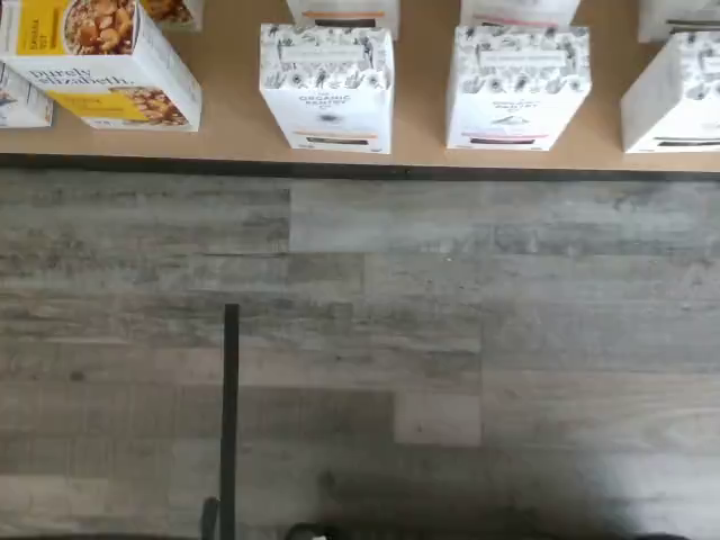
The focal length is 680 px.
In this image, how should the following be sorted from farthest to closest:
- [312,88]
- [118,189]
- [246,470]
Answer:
[118,189]
[246,470]
[312,88]

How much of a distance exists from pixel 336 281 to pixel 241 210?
0.157 meters

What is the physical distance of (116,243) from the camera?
0.888 m

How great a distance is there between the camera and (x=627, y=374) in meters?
0.827

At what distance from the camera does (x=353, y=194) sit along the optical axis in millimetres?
878

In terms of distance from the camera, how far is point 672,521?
80.2cm

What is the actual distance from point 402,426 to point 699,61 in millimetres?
505

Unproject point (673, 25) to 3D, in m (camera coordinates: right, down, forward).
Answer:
(0.336, -0.284, 0.755)

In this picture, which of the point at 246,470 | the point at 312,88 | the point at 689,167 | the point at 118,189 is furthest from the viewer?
the point at 118,189

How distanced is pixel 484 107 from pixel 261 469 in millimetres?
502

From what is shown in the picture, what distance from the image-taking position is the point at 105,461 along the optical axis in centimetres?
85.4

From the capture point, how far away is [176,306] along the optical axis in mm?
872

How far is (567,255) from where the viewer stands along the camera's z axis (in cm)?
84.9

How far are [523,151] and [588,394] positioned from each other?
0.303 meters

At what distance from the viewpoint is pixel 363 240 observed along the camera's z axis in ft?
2.850

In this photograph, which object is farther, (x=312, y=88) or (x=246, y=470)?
(x=246, y=470)

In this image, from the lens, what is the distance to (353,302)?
859 mm

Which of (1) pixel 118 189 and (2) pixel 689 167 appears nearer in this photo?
(2) pixel 689 167

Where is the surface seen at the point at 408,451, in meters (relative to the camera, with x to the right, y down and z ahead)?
(0.048, 0.206, 0.828)

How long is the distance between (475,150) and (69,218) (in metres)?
0.533

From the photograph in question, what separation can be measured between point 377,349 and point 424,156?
9.58 inches

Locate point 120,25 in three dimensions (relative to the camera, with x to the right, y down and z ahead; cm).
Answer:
(-22.8, -23.5, 62.6)
